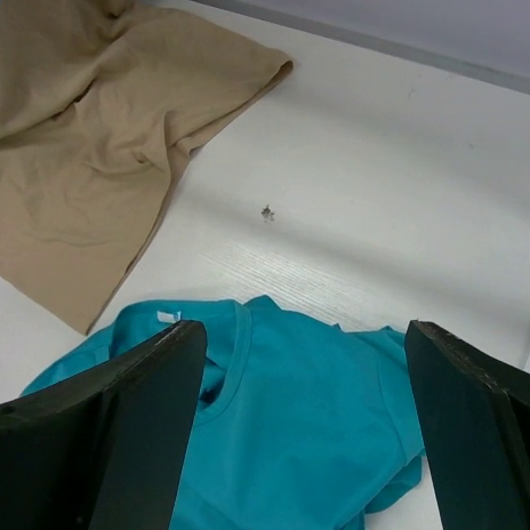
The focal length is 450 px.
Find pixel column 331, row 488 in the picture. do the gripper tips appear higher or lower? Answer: higher
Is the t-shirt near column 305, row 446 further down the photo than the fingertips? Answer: yes
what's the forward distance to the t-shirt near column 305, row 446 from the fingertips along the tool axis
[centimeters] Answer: around 5.0 cm
